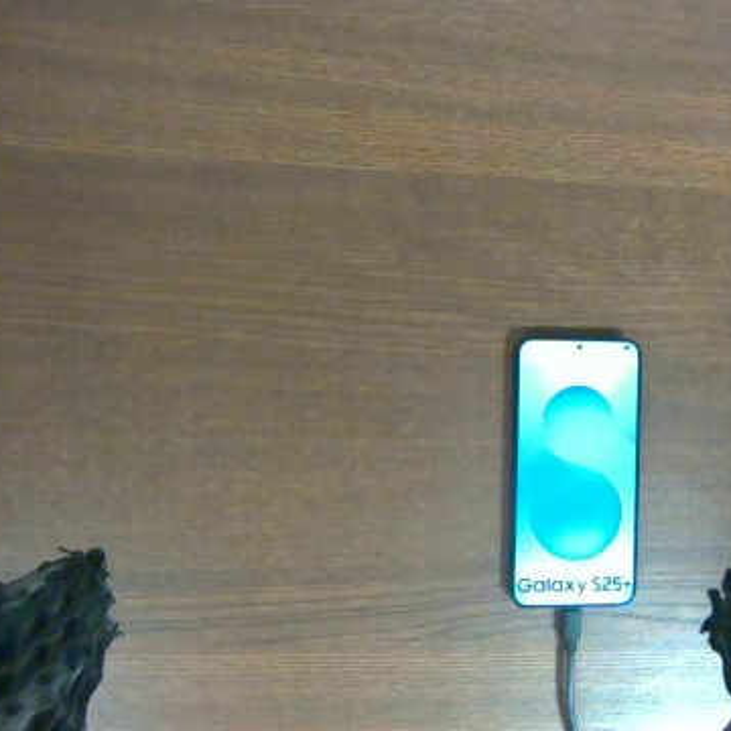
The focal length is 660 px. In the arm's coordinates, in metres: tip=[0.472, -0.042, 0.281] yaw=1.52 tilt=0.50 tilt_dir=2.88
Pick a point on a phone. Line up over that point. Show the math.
Phone: at (575, 541)
Spot straight below the gripper: (366, 443)
Error right in the picture ≈ 0.123 m
Error up in the picture ≈ -0.057 m
Picture right, in the arm's axes = (cos(yaw), sin(yaw)) = (cos(1.52), sin(1.52)) = (0.051, 0.999)
Picture up, in the arm's axes = (-sin(yaw), cos(yaw)) = (-0.999, 0.051)
Move = error right × picture right + error up × picture up = 0.123 × (0.051, 0.999) + (-0.057) × (-0.999, 0.051) = (0.063, 0.120) m
Goal = tip + move = (0.472, -0.042) + (0.063, 0.120) = (0.535, 0.078) m
Length of the move = √(0.063² + 0.120²) = 0.136 m
Lined up to begin with (within 0.02 m)? 0.136 ≥ 0.02, so no
